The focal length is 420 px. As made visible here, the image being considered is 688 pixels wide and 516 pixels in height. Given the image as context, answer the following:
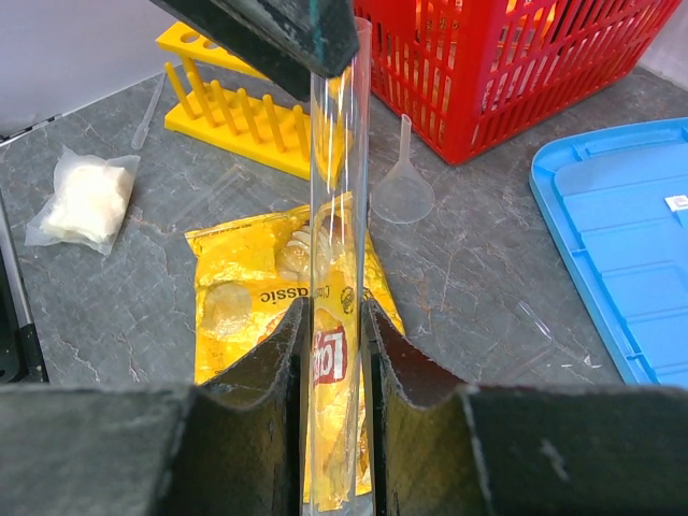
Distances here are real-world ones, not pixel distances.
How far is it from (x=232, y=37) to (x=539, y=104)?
0.357 metres

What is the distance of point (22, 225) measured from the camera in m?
0.445

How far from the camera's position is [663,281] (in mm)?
344

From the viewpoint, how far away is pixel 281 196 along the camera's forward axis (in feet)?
1.427

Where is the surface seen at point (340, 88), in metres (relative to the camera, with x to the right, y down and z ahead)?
(-0.001, -0.051, 0.126)

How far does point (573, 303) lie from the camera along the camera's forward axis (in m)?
0.348

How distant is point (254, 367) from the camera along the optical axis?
0.290ft

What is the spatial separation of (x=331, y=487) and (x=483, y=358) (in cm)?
20.5

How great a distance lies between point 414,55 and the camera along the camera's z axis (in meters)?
0.371

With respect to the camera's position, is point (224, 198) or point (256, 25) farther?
point (224, 198)

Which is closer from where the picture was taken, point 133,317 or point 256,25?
point 256,25

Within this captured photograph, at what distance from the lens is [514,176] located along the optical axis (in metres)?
0.423

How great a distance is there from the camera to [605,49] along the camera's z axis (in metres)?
0.396

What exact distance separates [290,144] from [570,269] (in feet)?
0.980

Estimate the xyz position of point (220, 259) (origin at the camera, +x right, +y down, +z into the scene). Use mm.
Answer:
(-105, 0, 364)

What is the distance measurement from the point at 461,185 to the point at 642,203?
163mm

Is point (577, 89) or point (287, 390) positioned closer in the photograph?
point (287, 390)

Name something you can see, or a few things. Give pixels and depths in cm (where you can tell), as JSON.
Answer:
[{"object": "red plastic basket", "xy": [516, 65], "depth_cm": 33.6}, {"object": "yellow plastic test-tube rack", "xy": [247, 118], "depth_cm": 43.6}, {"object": "clear plastic funnel", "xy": [403, 194]}]
